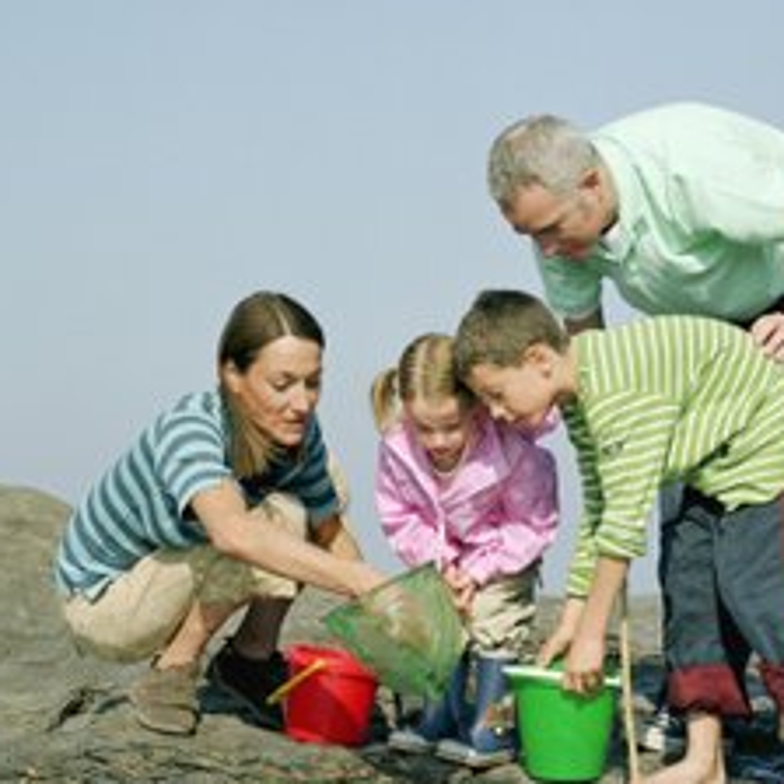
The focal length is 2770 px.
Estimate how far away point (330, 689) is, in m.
7.484
